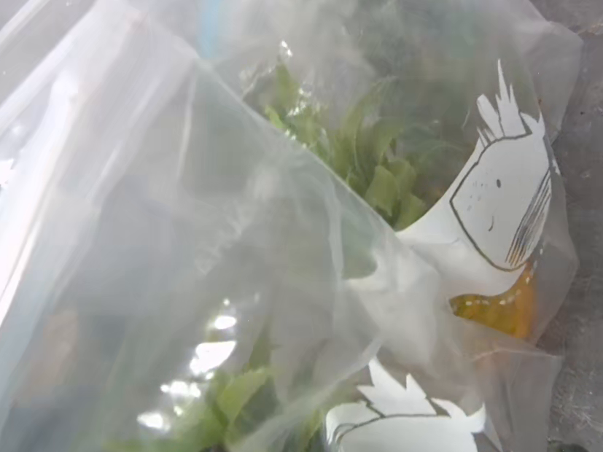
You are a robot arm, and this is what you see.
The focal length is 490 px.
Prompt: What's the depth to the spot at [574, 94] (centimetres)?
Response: 37.4

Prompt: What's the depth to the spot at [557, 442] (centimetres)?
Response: 28.1

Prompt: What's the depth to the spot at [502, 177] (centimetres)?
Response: 22.1

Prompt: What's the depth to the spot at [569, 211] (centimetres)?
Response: 33.7

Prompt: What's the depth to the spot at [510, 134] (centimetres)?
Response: 22.5

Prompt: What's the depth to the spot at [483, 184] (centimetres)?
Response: 21.5

